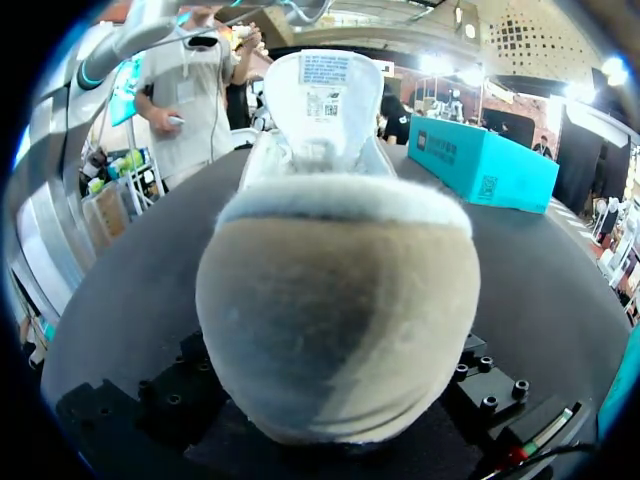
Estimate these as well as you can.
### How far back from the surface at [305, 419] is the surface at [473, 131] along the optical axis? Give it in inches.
By about 9.1 in.

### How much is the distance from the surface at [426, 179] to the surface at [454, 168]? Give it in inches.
Best guess: 2.8 in.

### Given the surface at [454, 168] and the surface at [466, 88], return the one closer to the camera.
The surface at [454, 168] is in front.

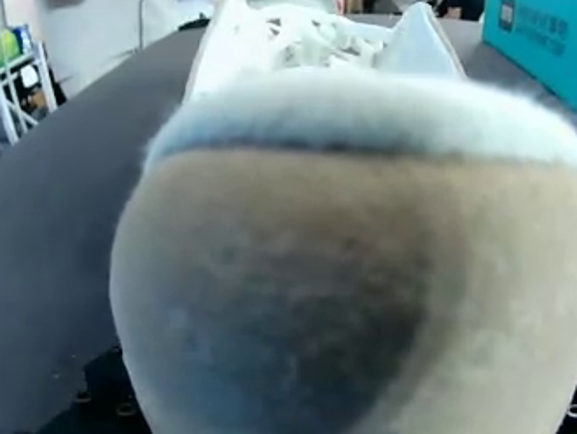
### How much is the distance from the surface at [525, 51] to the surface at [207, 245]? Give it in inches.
Best guess: 20.7 in.

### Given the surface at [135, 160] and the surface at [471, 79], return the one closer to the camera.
The surface at [135, 160] is in front.

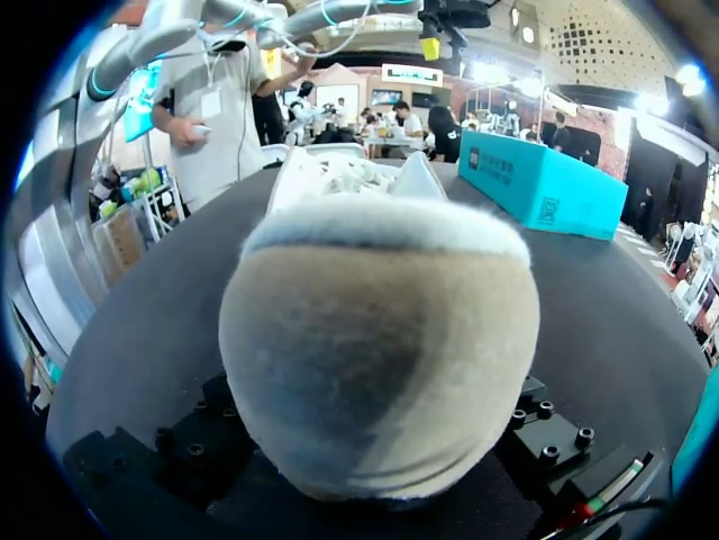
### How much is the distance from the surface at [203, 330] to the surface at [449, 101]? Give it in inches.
Best guess: 212.0 in.

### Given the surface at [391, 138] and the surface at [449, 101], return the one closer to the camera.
The surface at [391, 138] is in front.

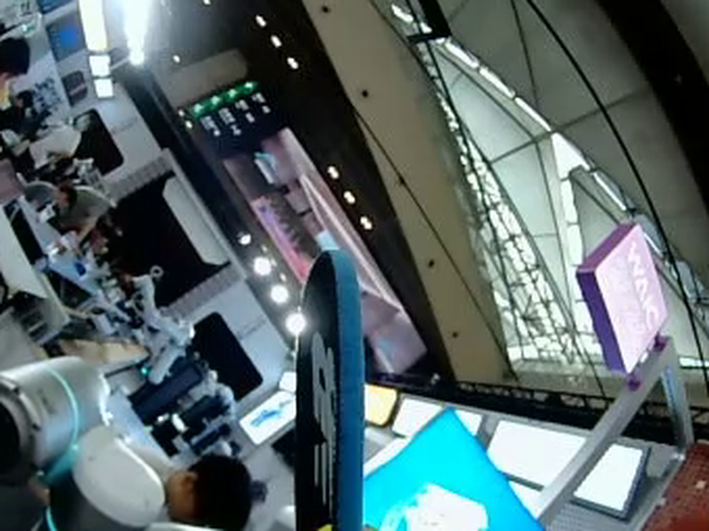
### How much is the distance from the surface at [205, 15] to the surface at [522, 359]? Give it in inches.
Best guess: 276.8 in.

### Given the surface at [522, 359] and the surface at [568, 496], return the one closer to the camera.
The surface at [568, 496] is in front.

